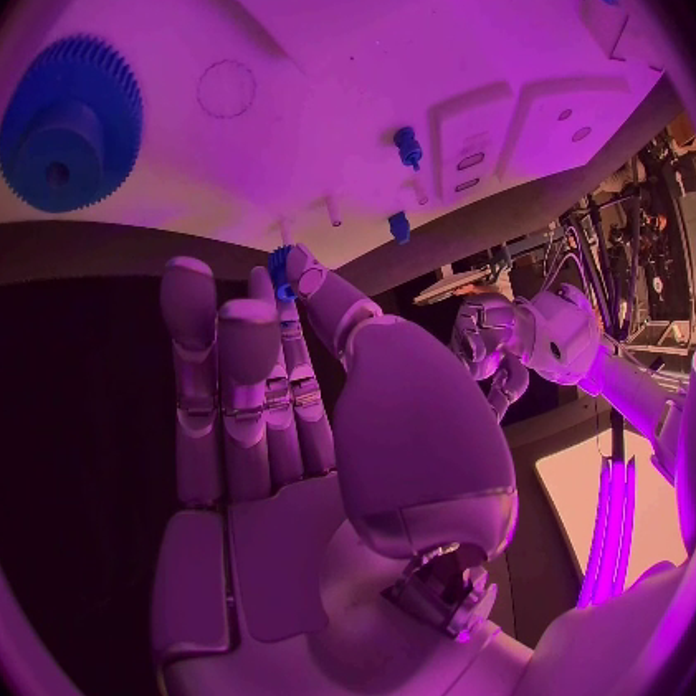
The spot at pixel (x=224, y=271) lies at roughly 8 in from the camera.
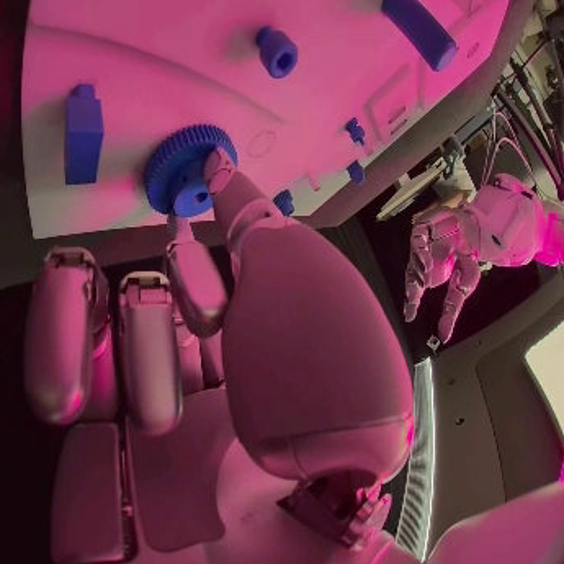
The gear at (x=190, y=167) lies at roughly 4 in from the camera.
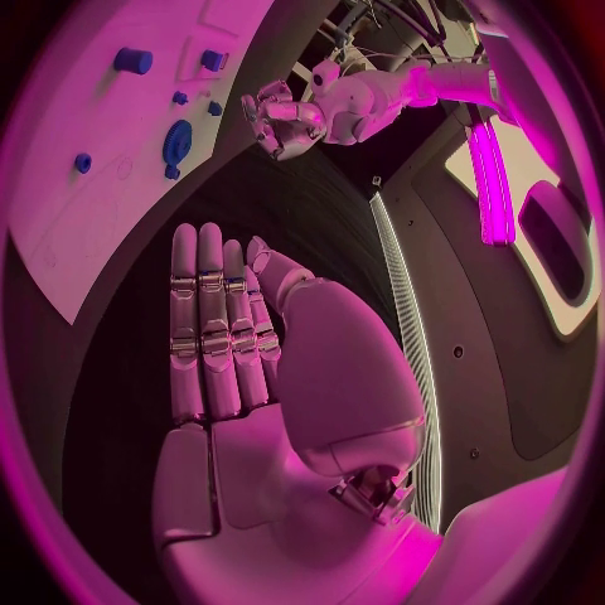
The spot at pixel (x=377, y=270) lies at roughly 67 in from the camera.
